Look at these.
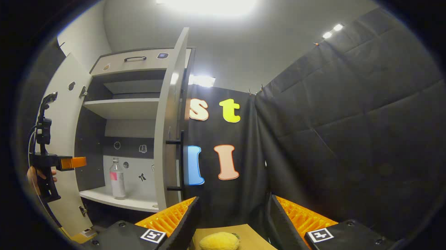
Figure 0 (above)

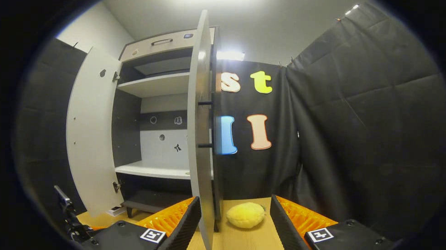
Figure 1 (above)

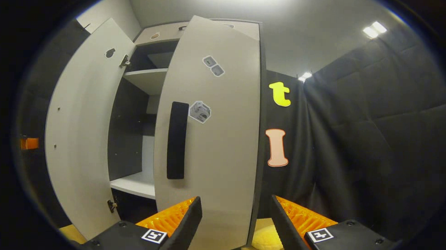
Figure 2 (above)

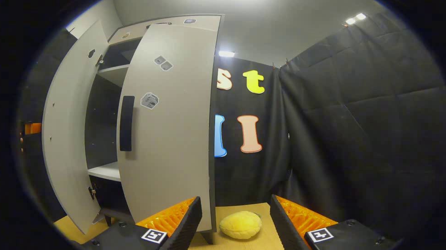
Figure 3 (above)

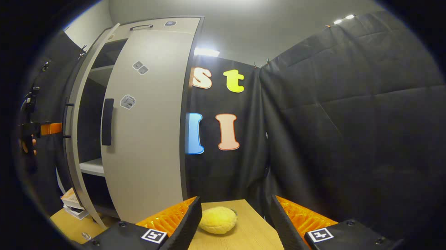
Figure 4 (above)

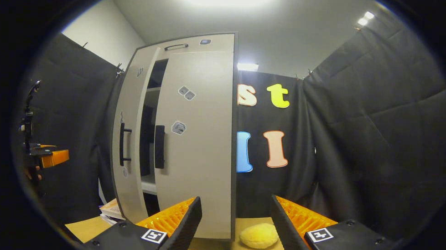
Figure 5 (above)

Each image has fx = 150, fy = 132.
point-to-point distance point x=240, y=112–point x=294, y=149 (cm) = 53.7
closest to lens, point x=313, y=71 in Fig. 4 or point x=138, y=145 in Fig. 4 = point x=138, y=145 in Fig. 4
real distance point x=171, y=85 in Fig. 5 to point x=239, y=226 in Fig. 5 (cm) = 92.2
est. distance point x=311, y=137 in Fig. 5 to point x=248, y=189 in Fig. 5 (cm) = 67.4
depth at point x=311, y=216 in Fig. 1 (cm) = 8.2
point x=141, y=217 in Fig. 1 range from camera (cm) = 55.8
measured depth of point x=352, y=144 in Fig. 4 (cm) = 47.4
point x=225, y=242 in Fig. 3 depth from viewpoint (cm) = 39.7
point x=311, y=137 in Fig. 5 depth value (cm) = 100.4
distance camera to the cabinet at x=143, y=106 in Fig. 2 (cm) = 67.7
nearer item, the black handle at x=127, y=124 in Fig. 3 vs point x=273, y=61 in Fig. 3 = black handle at x=127, y=124 in Fig. 3
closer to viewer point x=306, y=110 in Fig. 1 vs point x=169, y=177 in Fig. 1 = point x=169, y=177 in Fig. 1
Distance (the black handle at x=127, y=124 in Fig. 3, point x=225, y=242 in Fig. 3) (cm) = 59.3
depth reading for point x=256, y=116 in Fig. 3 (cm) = 111.3
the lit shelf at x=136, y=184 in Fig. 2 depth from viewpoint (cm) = 43.2
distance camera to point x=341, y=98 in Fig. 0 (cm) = 55.9
